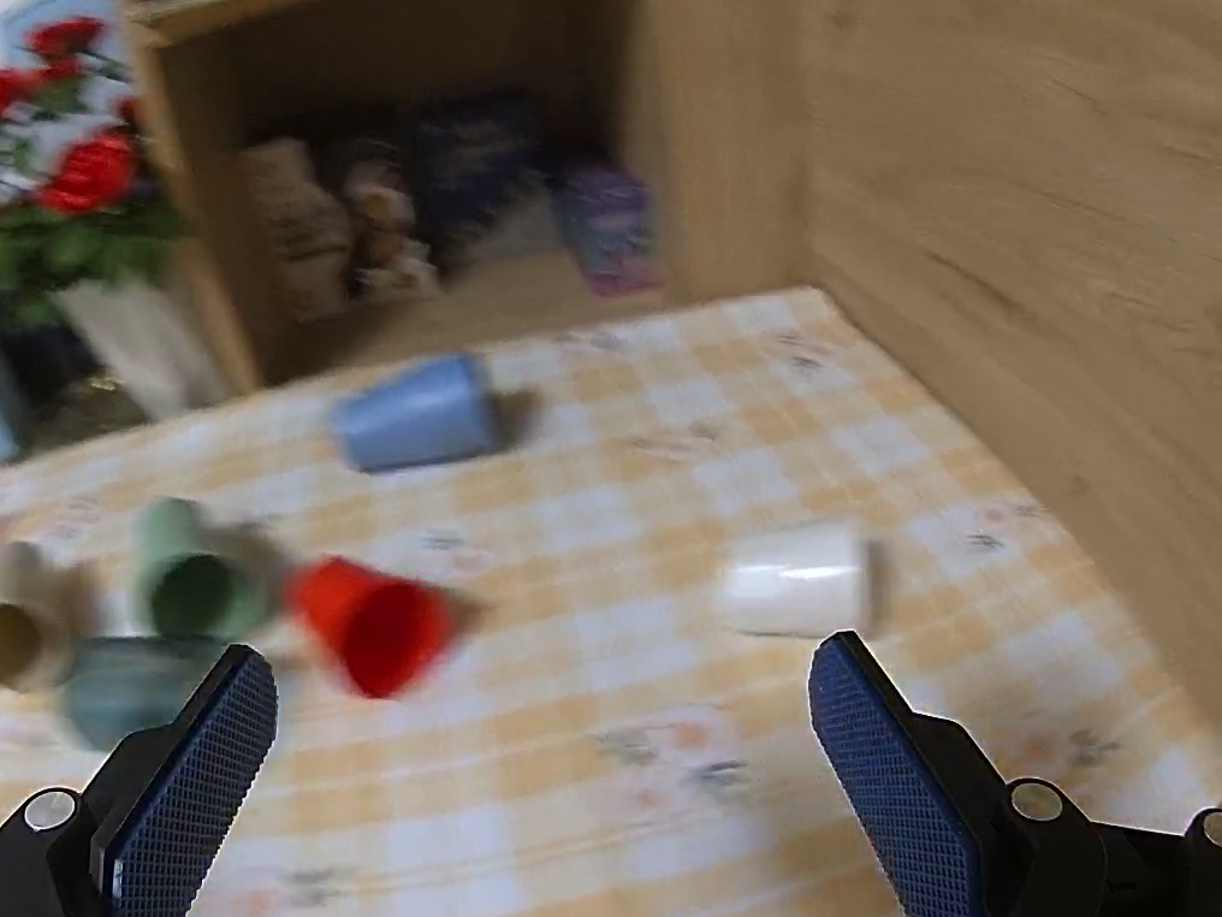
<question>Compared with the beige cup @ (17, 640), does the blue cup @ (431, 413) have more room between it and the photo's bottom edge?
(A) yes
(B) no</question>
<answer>(A)</answer>
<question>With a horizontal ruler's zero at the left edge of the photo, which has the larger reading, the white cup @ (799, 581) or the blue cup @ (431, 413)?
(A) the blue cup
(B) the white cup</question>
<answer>(B)</answer>
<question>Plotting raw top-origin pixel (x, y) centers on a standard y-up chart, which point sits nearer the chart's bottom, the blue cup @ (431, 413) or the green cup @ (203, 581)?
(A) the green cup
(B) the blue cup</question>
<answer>(B)</answer>
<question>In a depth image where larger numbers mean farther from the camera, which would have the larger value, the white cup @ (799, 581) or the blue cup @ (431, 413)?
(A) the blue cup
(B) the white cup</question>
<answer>(A)</answer>
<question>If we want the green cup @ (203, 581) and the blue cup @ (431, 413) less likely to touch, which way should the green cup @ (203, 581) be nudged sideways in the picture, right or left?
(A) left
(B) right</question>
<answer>(A)</answer>
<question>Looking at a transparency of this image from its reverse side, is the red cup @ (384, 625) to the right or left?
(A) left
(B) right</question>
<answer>(B)</answer>
